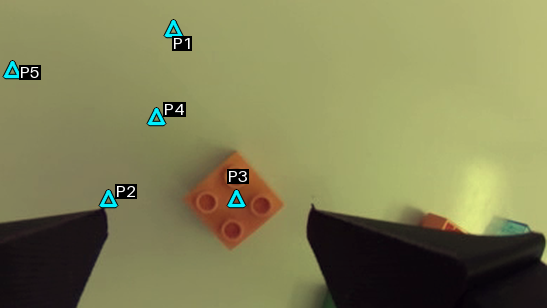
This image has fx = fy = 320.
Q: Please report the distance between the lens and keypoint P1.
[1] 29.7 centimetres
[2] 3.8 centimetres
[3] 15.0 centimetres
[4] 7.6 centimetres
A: [3]
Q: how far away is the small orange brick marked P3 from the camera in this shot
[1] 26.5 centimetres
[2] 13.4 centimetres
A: [2]
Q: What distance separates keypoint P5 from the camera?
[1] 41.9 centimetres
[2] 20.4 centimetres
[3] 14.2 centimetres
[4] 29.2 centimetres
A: [3]
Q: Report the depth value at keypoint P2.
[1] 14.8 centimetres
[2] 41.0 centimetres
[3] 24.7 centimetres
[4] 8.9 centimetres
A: [1]
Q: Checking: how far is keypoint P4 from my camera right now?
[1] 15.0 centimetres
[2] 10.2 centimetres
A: [1]
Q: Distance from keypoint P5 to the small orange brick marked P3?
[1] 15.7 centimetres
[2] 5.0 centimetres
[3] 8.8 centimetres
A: [1]
